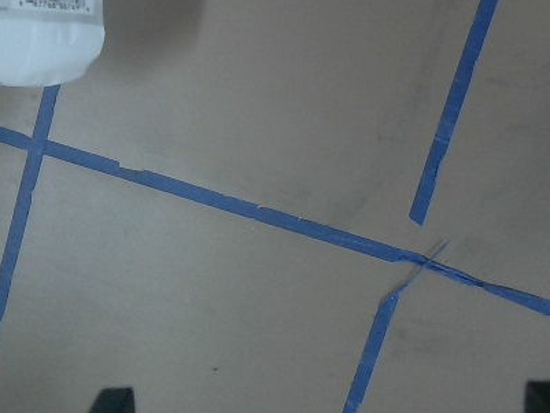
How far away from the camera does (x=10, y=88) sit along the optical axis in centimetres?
40.4

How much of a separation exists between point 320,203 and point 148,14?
0.158 m

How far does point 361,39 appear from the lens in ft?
1.243

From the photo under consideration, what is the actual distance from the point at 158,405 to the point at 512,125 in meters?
0.290

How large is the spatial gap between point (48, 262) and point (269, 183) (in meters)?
0.156

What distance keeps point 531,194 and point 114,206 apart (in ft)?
0.855

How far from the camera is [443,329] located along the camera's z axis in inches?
16.03

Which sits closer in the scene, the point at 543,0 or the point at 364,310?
the point at 543,0

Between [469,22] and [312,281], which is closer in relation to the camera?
[469,22]

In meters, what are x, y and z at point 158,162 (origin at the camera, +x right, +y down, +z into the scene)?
(-0.074, -0.028, 0.404)

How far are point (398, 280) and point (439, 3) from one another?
0.171 metres

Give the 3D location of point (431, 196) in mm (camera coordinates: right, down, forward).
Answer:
(96, -6, 393)

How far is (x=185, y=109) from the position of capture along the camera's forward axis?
39.6cm

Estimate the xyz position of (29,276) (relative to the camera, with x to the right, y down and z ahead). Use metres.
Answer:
(-0.163, 0.046, 0.426)

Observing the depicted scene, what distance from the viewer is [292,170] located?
1.303 feet

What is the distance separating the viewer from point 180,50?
0.390 m

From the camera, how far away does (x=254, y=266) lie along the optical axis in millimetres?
411

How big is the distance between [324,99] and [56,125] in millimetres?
171

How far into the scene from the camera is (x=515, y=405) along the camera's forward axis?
412 mm

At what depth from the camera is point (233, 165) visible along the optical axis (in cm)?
40.0

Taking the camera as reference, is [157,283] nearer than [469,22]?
No
